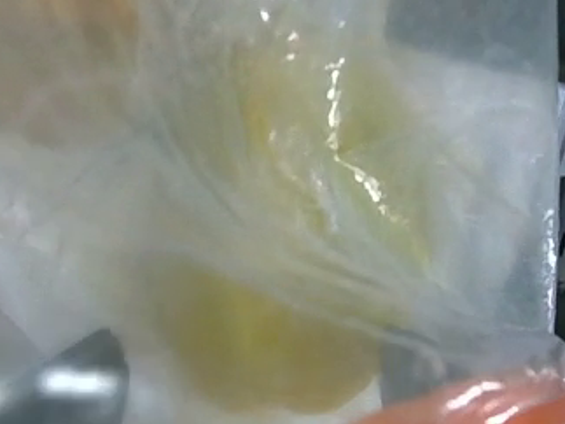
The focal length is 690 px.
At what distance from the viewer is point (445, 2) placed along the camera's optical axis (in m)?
0.14

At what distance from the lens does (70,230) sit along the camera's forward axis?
14.7 centimetres

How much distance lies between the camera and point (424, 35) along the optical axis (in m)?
0.14

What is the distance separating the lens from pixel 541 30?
13.5cm

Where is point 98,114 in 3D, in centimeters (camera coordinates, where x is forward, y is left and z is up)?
(15.4, 4.1, 2.1)

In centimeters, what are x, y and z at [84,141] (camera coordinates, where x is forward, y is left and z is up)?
(15.3, 4.4, 1.5)

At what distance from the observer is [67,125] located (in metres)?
0.15

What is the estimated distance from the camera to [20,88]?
0.472 feet

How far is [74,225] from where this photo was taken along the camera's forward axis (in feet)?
0.49

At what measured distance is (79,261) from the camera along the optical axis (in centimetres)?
14.7

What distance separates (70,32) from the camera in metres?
0.15

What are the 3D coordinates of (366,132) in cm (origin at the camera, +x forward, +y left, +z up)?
(16.6, -2.0, 1.9)
